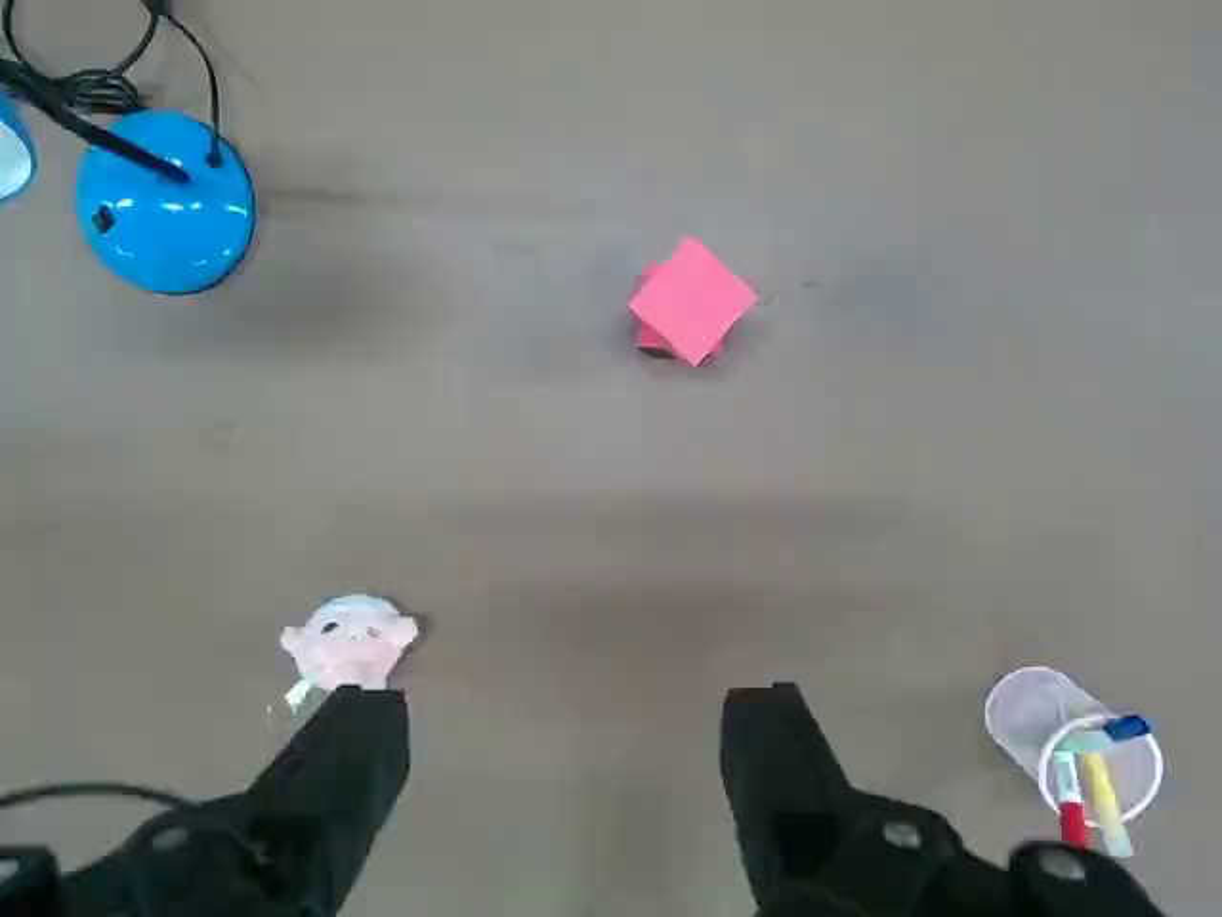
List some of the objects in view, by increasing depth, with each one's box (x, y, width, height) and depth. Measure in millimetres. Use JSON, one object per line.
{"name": "pink sticky note pad", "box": [630, 237, 126, 128], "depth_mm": 476}
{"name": "pink sticky note pad", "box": [636, 264, 86, 91], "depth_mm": 552}
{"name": "blue desk lamp", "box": [0, 0, 256, 294], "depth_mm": 578}
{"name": "pink plush toy", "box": [281, 594, 139, 117], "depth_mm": 591}
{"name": "clear plastic cup", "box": [985, 667, 180, 154], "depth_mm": 619}

